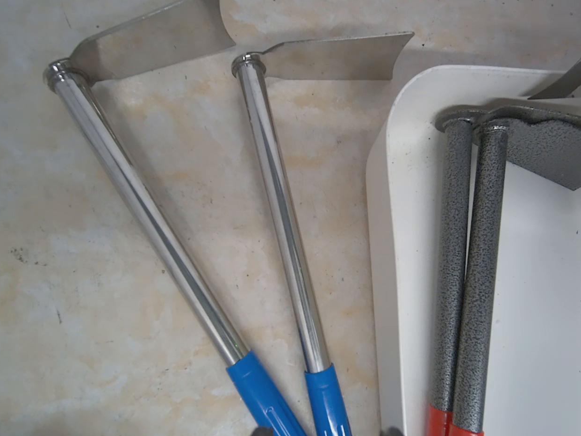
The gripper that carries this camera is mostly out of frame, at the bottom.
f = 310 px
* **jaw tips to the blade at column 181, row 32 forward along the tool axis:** 21.7 cm.
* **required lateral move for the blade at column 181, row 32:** Left.
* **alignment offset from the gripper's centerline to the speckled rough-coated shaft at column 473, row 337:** Right 12.4 cm / down 7.7 cm.
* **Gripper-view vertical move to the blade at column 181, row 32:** Up.
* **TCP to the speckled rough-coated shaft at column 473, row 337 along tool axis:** 12.6 cm.
